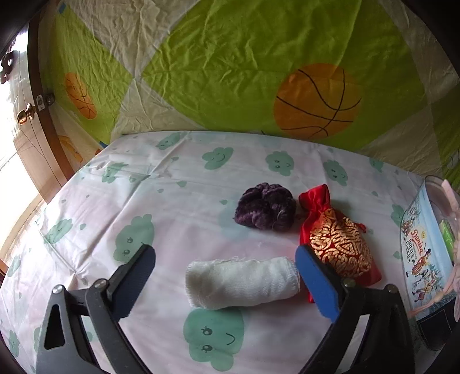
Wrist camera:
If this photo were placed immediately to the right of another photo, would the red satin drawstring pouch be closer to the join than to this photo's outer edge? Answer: No.
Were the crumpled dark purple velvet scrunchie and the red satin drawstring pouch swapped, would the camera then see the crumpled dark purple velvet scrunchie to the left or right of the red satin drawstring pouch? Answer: Right.
